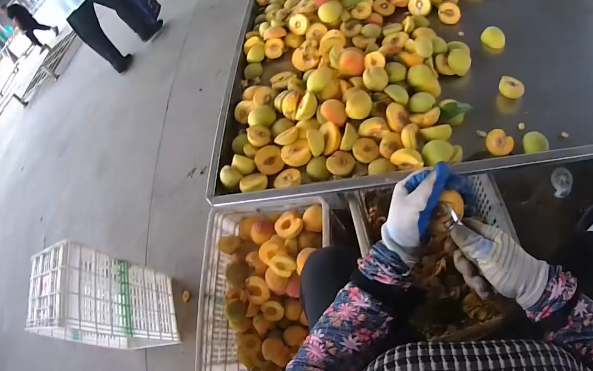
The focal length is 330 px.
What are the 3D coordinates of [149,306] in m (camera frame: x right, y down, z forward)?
(-0.536, 0.432, 1.028)

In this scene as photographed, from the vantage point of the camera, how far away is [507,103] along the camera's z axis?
2.061 feet

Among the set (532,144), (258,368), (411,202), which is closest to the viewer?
(411,202)

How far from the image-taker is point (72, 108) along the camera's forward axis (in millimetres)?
2486

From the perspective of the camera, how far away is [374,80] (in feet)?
2.158

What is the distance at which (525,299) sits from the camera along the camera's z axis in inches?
11.75

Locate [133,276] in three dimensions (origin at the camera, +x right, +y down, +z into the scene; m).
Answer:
(-0.589, 0.323, 1.027)

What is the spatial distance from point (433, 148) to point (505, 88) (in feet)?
0.818

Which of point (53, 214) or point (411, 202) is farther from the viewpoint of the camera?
point (53, 214)

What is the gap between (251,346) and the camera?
83.6cm

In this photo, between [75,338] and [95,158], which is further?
[95,158]

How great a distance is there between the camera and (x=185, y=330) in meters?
1.106

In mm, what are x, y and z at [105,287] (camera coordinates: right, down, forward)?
(-624, 325, 879)

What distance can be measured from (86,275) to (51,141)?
236.7cm

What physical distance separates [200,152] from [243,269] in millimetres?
791

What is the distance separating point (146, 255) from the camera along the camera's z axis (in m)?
1.367

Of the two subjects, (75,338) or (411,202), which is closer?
(411,202)

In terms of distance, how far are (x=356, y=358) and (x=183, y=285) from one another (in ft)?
3.341

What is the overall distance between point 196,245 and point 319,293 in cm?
89.4

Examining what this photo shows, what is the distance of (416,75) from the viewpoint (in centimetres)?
64.7

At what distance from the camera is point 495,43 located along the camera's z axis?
2.218 feet

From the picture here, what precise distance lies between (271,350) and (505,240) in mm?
694

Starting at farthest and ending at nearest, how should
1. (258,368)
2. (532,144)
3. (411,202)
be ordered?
(258,368) > (532,144) > (411,202)
